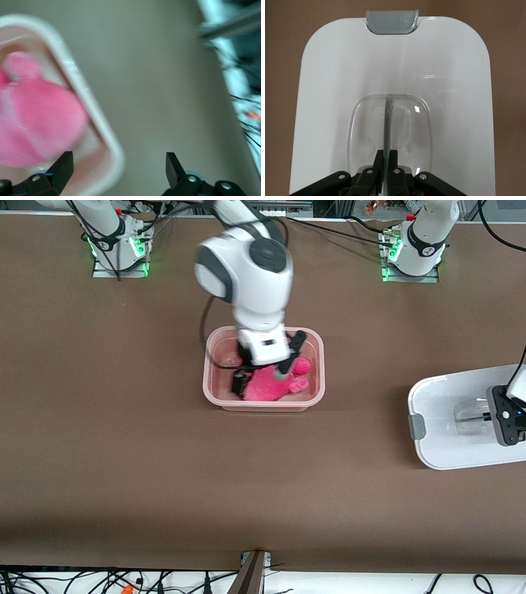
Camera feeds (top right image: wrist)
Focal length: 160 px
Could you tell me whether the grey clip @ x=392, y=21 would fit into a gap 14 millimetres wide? no
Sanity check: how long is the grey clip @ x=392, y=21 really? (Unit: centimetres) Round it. 6 centimetres or so.
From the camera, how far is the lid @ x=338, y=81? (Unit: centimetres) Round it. 19 centimetres or so.
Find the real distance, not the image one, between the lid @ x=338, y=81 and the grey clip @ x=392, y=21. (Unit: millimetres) roughly 94 millimetres
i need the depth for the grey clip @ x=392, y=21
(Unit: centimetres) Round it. 18 centimetres from the camera.
